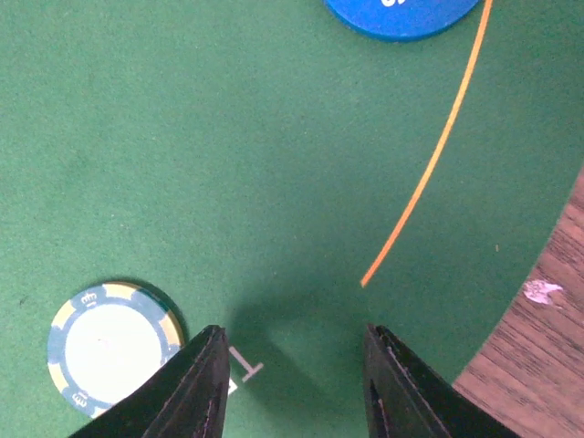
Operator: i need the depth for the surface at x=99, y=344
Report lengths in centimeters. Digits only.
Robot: 10.1
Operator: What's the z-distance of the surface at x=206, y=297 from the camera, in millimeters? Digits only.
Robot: 101
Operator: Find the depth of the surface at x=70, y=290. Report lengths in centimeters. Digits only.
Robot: 10.3
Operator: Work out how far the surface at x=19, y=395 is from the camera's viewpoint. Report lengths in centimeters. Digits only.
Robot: 10.6
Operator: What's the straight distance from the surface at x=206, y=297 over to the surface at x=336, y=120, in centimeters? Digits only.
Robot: 6.1
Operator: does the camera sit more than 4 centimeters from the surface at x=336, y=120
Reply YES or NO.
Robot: YES.
